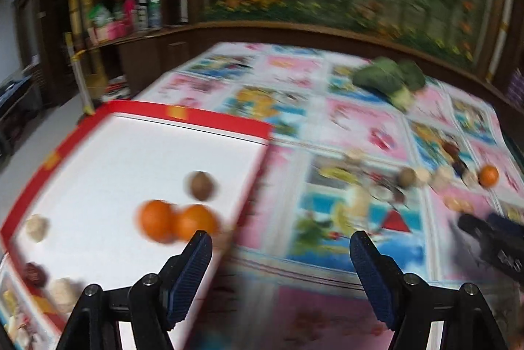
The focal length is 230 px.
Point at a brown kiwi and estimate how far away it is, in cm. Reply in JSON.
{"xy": [202, 185], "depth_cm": 18.0}
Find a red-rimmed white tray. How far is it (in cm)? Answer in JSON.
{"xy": [225, 121], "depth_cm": 24.2}
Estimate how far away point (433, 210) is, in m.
0.197
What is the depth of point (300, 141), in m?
0.262
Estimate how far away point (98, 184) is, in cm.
18.3
